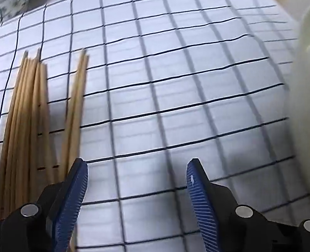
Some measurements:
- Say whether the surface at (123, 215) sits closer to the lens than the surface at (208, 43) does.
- yes
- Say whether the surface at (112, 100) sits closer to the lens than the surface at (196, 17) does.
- yes
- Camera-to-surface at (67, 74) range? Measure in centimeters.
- 26.7 cm
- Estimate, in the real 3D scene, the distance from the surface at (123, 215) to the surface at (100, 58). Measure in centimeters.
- 18.6 cm
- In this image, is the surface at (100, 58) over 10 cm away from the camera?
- yes
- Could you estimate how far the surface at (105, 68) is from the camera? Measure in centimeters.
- 26.7 cm
